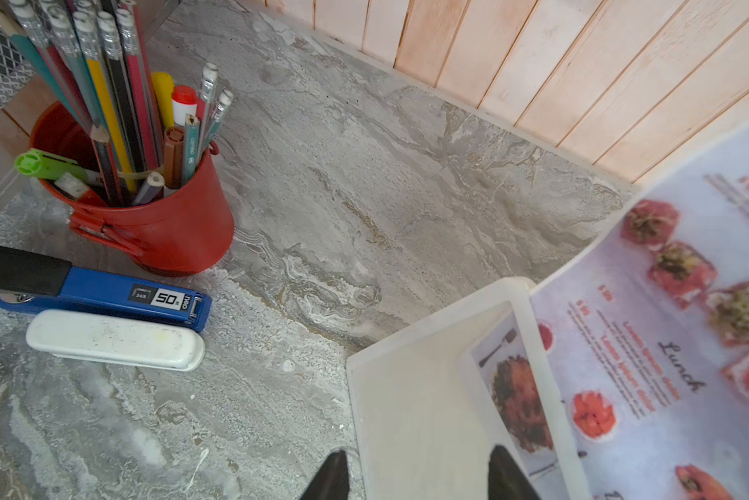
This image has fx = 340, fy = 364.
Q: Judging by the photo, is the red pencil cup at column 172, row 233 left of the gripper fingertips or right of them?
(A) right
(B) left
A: B
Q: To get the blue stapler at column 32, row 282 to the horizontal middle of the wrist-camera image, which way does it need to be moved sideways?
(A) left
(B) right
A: B
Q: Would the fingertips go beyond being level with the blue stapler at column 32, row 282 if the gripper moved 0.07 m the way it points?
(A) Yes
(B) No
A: B
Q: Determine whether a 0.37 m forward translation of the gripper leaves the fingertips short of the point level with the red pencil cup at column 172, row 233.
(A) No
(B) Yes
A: A
